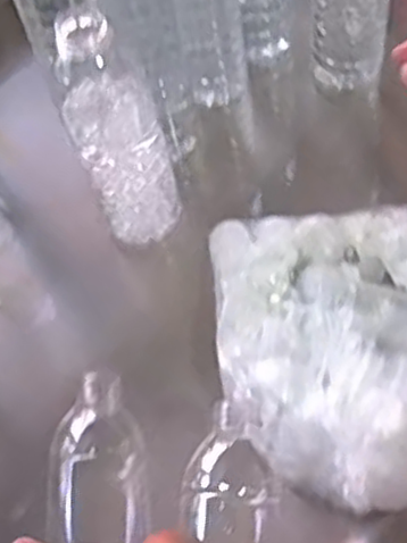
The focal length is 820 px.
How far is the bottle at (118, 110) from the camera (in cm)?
56.1
